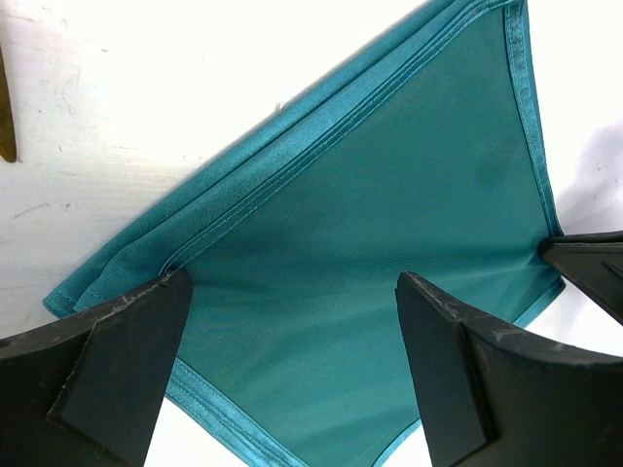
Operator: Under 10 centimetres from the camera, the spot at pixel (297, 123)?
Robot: no
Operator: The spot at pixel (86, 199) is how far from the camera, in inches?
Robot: approximately 5.0 inches
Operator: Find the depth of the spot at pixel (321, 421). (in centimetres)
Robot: approximately 22.2 centimetres
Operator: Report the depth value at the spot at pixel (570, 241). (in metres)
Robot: approximately 0.269 metres
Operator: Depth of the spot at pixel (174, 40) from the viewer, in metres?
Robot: approximately 0.125 metres
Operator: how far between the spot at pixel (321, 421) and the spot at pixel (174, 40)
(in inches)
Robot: approximately 8.1 inches
